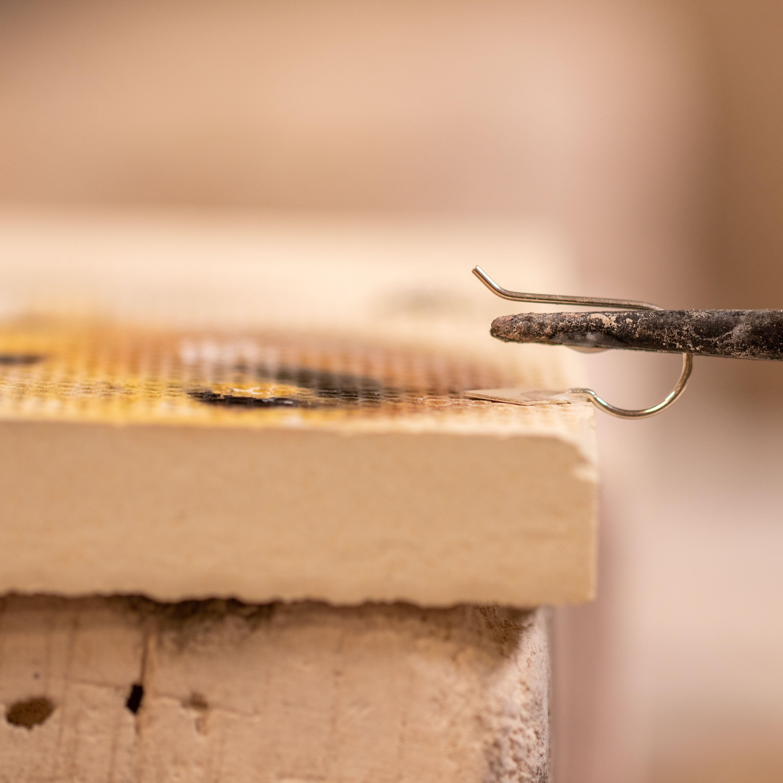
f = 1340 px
Give me a length estimate for the silver ear wire at column 596, row 304. Answer in a sentence.

It's about 18mm long.

